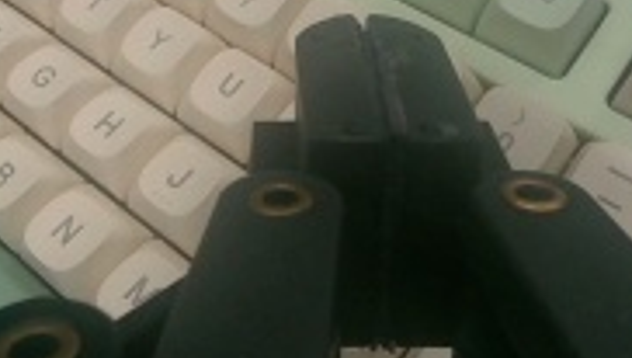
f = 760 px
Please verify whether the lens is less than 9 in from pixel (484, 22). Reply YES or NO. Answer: YES.
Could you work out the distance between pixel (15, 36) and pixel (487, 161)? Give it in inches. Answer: 4.5 in.
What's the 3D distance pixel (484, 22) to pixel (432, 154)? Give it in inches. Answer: 3.1 in.
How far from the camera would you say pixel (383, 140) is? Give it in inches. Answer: 2.7 in.
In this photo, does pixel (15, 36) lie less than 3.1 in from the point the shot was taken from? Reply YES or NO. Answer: NO.
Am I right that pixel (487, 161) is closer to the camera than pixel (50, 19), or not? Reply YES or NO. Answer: YES.
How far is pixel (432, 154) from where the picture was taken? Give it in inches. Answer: 2.7 in.
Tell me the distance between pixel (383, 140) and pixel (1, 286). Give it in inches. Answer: 3.5 in.
